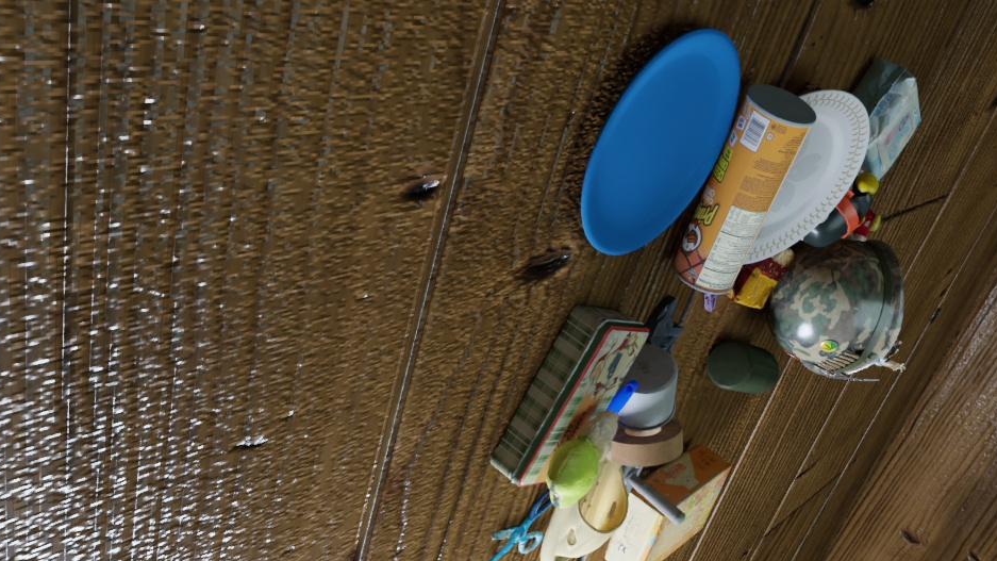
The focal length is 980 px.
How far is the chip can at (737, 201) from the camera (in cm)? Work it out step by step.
Edge pixels: (787, 92), (691, 288)
Actual size across the view ≈ 23.1 cm
Size in the image = √((787 − 691)² + (288 − 92)²) = 218 px
Distance = focal length × actual size / size in the image = 980 × 23.1 / 218 = 103.8 cm
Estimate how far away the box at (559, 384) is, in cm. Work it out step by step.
Edge pixels: (617, 312), (519, 486)
Actual size across the view ≈ 21.5 cm
Size in the image = √((617 − 519)² + (486 − 312)²) = 200 px
Distance = focal length × actual size / size in the image = 980 × 21.5 / 200 = 105.3 cm
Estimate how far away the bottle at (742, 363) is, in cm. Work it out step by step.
Edge pixels: (705, 366), (779, 366)
Actual size across the view ≈ 11.0 cm
Size in the image = 779 − 705 = 74 px
Distance = focal length × actual size / size in the image = 980 × 11.0 / 74 = 145.7 cm
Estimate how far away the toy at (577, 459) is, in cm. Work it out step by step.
Edge pixels: (600, 412), (558, 508)
Actual size across the view ≈ 11.3 cm
Size in the image = √((600 − 558)² + (508 − 412)²) = 105 px
Distance = focal length × actual size / size in the image = 980 × 11.3 / 105 = 105.5 cm
